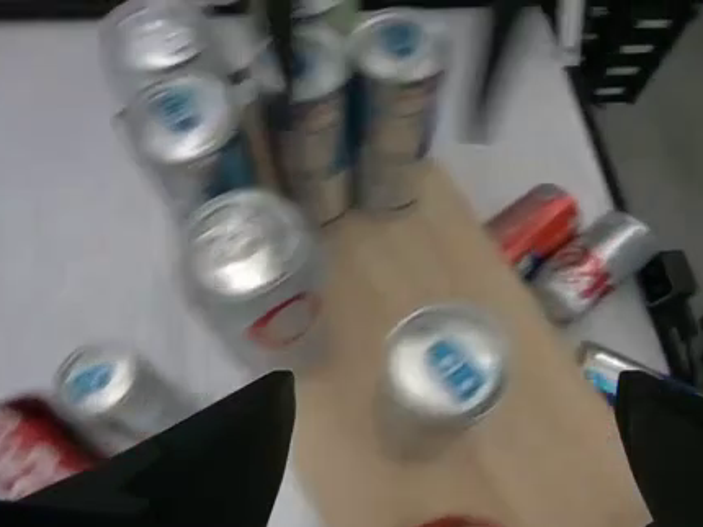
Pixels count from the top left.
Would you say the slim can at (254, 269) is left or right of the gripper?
left
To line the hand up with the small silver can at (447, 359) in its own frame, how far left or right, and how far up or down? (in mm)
right: 8, then down: 39
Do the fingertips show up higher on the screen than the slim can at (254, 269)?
no
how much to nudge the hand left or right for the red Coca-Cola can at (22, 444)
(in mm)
left: 287
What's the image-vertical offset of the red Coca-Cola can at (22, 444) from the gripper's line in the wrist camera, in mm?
down: 173
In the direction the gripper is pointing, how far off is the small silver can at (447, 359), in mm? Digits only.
95
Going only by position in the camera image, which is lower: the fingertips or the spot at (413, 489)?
the spot at (413, 489)
